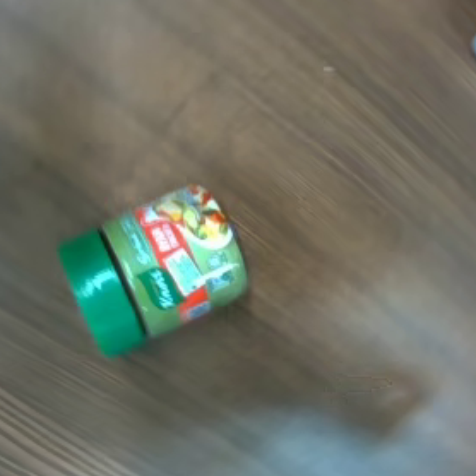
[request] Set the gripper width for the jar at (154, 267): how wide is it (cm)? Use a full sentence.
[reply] The true width of the jar at (154, 267) is 8.1 cm.
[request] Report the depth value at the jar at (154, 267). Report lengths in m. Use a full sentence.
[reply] Looking through the camera, the jar at (154, 267) is about 0.265 m away.
